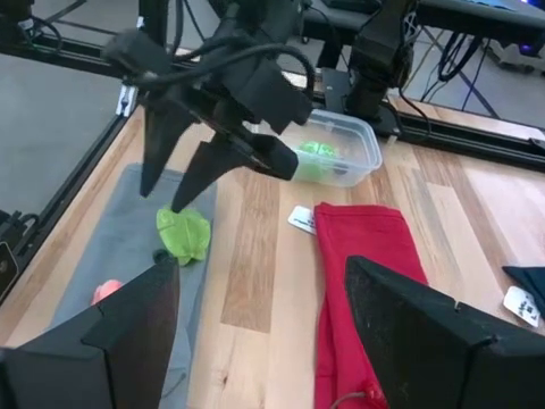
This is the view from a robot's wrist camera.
If this photo were flipped top-to-bottom, would the leaf at [185, 231] be to the left or right of the round green toy at [311, 172]? Left
In the camera view, does sliding the round green toy at [311, 172] away from the white tag at [518, 301] mean moving it right or left? Left
A caption banner slides in from one edge of the photo. From which edge, bottom or top, must it come to cover the round green toy at [311, 172] before the white tag at [518, 301]? Top
Reading the picture like a line of English text, which of the leaf at [185, 231] or the white tag at [518, 301] would you reach first? The leaf
